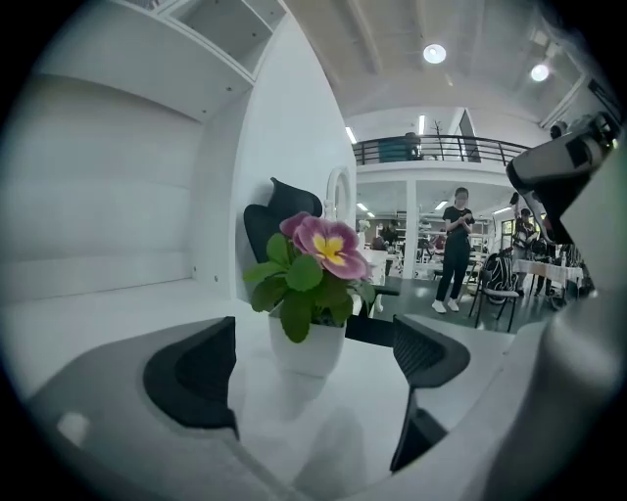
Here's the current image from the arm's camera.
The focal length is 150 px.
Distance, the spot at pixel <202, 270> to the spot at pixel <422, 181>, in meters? 4.114 meters
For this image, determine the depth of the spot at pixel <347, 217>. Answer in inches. 60.8 inches
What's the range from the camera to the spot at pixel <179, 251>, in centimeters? 33.2 centimeters
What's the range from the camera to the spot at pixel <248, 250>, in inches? 21.5 inches
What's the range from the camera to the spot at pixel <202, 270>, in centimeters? 31.9 centimeters
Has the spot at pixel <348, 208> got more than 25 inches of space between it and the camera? Yes
